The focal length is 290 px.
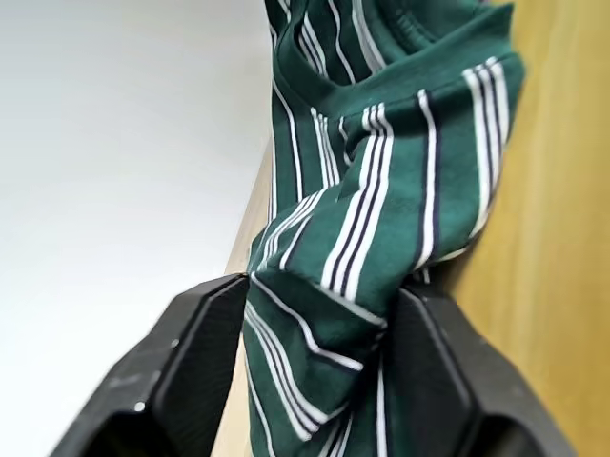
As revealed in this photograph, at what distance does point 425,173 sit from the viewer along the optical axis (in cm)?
9.3

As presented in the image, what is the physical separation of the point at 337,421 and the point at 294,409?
0.053 feet

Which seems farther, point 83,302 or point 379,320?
point 83,302

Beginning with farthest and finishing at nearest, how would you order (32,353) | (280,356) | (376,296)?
(32,353), (280,356), (376,296)

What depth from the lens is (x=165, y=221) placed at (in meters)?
0.59

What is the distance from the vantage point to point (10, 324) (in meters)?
0.45

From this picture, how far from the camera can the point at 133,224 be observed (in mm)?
564

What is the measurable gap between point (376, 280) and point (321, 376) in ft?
0.12

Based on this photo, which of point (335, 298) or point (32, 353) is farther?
point (32, 353)

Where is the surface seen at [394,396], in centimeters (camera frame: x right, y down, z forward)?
(2.4, 4.2, 8.1)

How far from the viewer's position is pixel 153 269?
572 millimetres

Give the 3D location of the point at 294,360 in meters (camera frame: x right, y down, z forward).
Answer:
(-0.005, 0.039, 0.101)

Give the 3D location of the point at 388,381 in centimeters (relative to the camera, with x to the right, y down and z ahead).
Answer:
(2.4, 3.9, 8.5)

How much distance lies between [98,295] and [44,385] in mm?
158

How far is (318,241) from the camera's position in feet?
0.31

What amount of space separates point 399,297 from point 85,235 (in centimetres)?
61.9

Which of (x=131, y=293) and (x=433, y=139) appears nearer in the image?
(x=433, y=139)

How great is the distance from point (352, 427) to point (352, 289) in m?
0.05

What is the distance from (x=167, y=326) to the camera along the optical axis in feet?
0.21

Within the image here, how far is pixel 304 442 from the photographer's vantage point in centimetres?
10.7

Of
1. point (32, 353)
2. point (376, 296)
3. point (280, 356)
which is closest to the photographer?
point (376, 296)

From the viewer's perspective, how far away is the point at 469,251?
0.09 m

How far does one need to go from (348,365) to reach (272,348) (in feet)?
0.12
